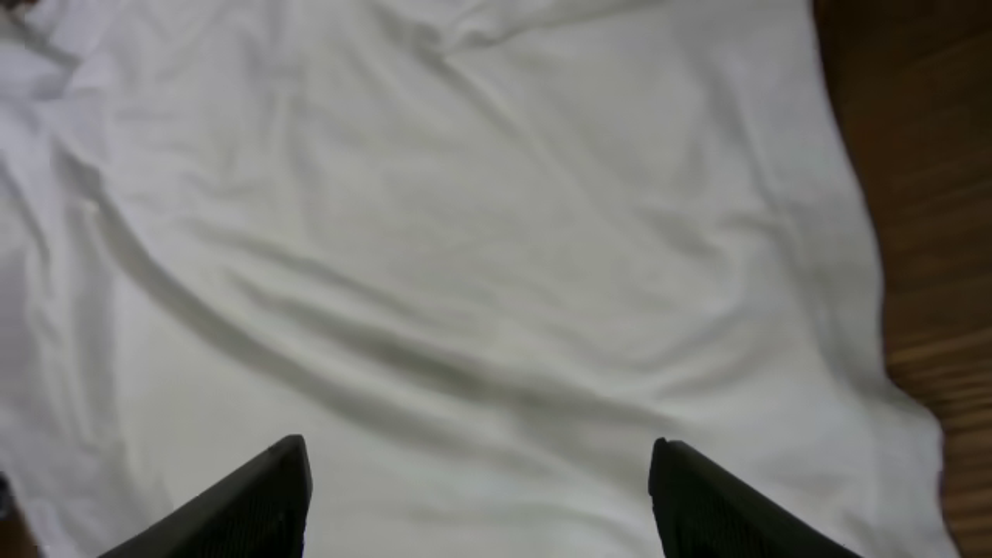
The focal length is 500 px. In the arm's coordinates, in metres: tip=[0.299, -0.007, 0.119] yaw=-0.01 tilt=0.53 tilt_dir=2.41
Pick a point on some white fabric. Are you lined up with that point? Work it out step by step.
White fabric: at (453, 234)
Going straight down, the gripper lands at: (617, 336)
Gap right in the picture ≈ -0.079 m
Gap up in the picture ≈ 0.043 m
Picture right, in the arm's axes = (cos(yaw), sin(yaw)) = (cos(-0.01), sin(-0.01)) = (1.000, -0.010)
Picture up, in the arm's axes = (-sin(yaw), cos(yaw)) = (0.010, 1.000)
Move = gap right × picture right + gap up × picture up = -0.079 × (1.000, -0.010) + 0.043 × (0.010, 1.000) = (-0.079, 0.044) m
Goal = tip + move = (0.299, -0.007) + (-0.079, 0.044) = (0.220, 0.037) m
Length of the move = √((-0.079)² + 0.044²) = 0.090 m
Lined up (within 0.02 m)? 0.090 ≥ 0.02, so no
